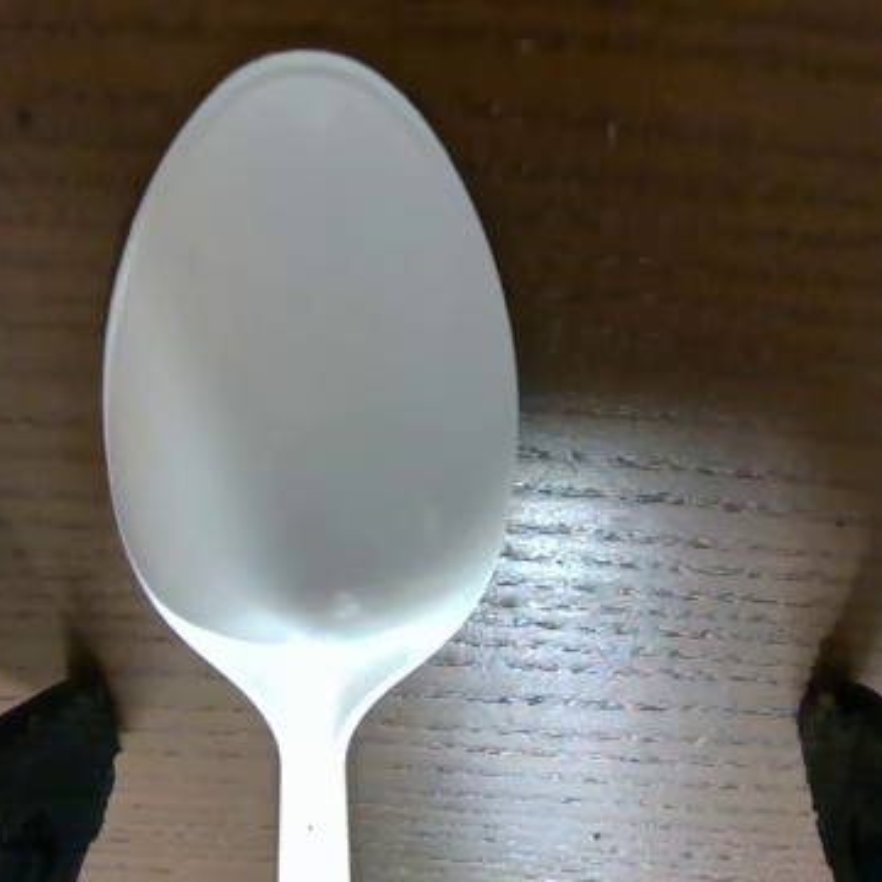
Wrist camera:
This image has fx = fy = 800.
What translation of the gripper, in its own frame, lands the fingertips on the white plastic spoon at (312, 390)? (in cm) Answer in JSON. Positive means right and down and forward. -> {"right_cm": -1.1, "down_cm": -4.6, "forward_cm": -0.8}
